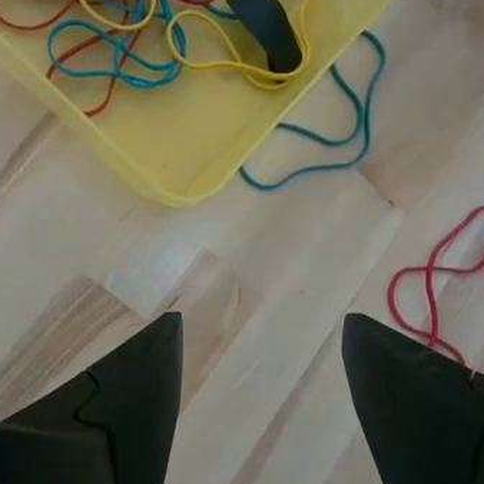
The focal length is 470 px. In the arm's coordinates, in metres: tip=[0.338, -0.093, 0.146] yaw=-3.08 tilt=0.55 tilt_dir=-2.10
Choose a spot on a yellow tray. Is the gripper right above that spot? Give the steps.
Yellow tray: at (176, 133)
Going straight down, the gripper lands at: (157, 315)
Offset right in the image ≈ 0.009 m
Offset up in the image ≈ 0.096 m
Image right, in the arm's axes = (cos(yaw), sin(yaw)) = (cos(-3.08), sin(-3.08)) = (-0.998, -0.062)
Image up, in the arm's axes = (-sin(yaw), cos(yaw)) = (0.062, -0.998)
Move = offset right × image right + offset up × image up = 0.009 × (-0.998, -0.062) + 0.096 × (0.062, -0.998) = (-0.003, -0.096) m
New position = tip + move = (0.338, -0.093) + (-0.003, -0.096) = (0.335, -0.189) m
Length of the move = √((-0.003)² + (-0.096)²) = 0.096 m
Lined up (within 0.02 m)? 0.096 ≥ 0.02, so no
